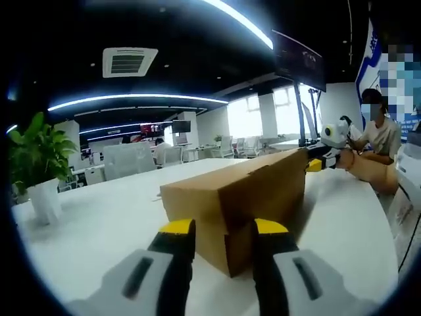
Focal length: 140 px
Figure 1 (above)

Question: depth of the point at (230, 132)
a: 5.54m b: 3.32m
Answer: a

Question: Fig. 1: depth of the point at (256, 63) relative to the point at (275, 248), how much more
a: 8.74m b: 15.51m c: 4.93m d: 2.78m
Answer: d

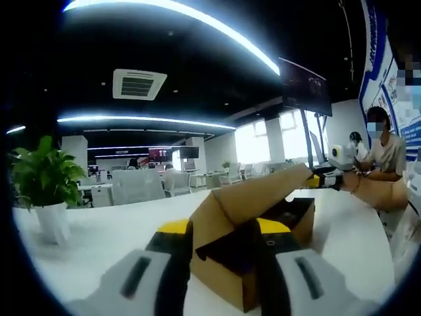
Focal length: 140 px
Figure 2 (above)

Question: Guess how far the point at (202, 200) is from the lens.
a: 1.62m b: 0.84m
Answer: b

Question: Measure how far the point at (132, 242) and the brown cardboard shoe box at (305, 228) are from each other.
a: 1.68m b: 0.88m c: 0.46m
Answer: c

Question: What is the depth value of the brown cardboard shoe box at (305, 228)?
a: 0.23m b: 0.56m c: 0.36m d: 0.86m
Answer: a

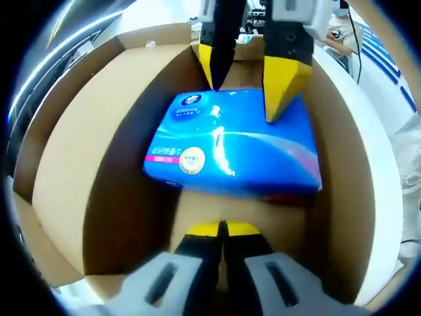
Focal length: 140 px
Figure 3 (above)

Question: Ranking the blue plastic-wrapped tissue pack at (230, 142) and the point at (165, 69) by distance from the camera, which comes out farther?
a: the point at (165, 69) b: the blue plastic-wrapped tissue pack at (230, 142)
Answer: a

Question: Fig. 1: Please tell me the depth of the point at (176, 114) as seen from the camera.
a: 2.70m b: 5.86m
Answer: b

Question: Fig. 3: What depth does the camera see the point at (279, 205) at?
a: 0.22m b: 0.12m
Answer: b

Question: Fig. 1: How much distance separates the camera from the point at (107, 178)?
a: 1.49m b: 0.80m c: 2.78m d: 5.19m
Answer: b

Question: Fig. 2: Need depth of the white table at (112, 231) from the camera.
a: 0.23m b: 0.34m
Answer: b

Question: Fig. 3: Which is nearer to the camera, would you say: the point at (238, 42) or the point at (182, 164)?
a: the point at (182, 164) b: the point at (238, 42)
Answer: a

